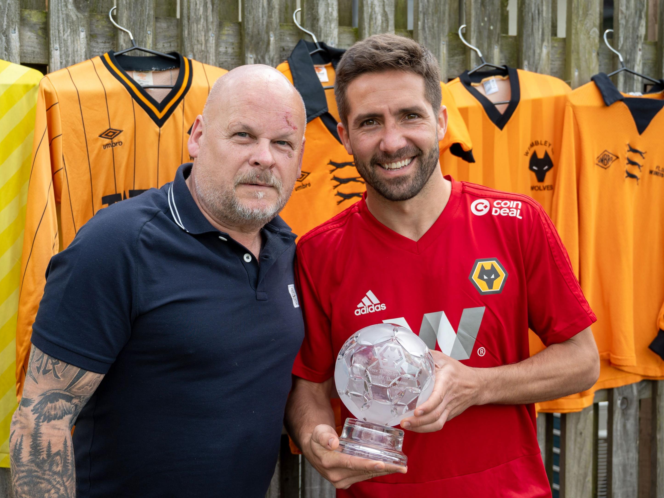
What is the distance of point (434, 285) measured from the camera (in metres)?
1.92

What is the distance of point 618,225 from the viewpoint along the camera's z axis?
328 centimetres

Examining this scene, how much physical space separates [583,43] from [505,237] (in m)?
2.10

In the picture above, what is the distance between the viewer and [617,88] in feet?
11.4

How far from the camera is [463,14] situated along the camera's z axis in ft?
10.8

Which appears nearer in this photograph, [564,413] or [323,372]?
[323,372]

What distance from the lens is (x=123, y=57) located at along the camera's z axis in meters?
2.69

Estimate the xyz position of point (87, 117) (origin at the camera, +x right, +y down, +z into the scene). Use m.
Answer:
(-1.03, -0.55, 2.43)

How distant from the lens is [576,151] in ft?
10.6

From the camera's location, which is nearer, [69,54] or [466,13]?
[69,54]

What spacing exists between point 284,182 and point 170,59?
49.9 inches

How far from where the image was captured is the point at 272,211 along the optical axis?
179 centimetres

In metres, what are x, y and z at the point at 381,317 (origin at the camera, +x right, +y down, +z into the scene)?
(0.16, 0.22, 1.91)

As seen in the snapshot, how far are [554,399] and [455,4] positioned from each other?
2.28m

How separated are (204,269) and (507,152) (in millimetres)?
2024

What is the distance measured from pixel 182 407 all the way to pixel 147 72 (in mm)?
1696

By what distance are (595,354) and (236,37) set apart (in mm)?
2169

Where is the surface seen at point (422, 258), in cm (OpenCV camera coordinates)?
(30, 3, 195)

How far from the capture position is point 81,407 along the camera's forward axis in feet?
5.24

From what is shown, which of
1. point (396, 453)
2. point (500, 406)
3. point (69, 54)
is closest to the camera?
point (396, 453)

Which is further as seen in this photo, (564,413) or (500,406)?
(564,413)

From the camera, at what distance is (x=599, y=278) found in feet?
10.9

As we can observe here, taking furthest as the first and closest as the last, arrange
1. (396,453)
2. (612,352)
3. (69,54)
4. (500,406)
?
1. (612,352)
2. (69,54)
3. (500,406)
4. (396,453)
